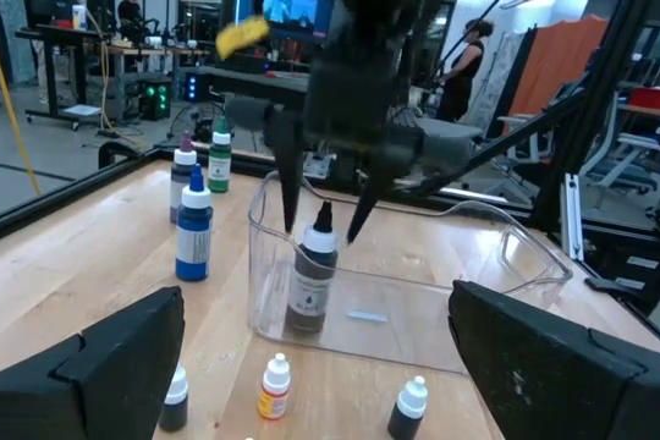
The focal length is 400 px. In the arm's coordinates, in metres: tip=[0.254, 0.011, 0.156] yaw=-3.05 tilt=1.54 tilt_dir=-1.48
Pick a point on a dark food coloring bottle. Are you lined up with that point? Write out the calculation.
Dark food coloring bottle: at (309, 280)
Where the gripper would land, going straight down: below the image
Error right in the image ≈ 0.030 m
Error up in the image ≈ 0.183 m
Image right, in the arm's axes = (cos(yaw), sin(yaw)) = (cos(-3.05), sin(-3.05)) = (-0.996, -0.091)
Image up, in the arm's axes = (-sin(yaw), cos(yaw)) = (0.091, -0.996)
Move = error right * image right + error up * image up = 0.030 * (-0.996, -0.091) + 0.183 * (0.091, -0.996) = (-0.013, -0.185) m
New position = tip + move = (0.254, 0.011) + (-0.013, -0.185) = (0.241, -0.174) m
Length of the move = sqrt((-0.013)^2 + (-0.185)^2) = 0.185 m
Lined up (within 0.02 m)? 0.185 >= 0.02, so no
